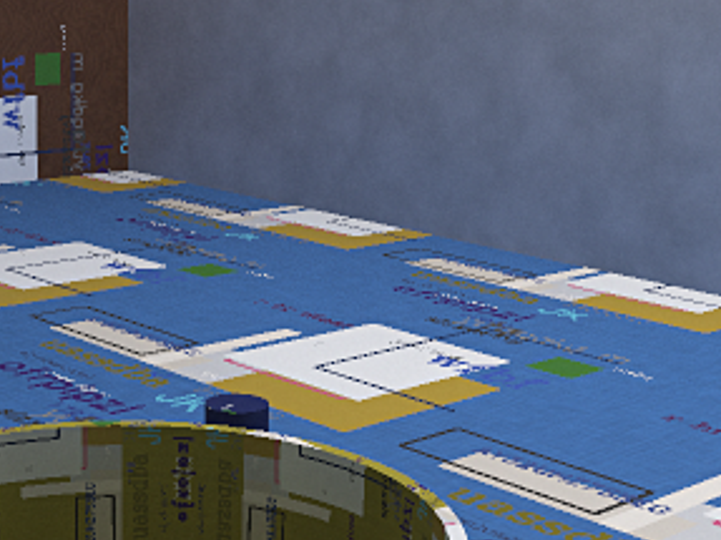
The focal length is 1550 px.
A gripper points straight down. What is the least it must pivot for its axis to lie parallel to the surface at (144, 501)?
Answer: Roughly 0°.
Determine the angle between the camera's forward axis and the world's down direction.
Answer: Roughly 78°.
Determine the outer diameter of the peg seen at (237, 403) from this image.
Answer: Roughly 30 mm.
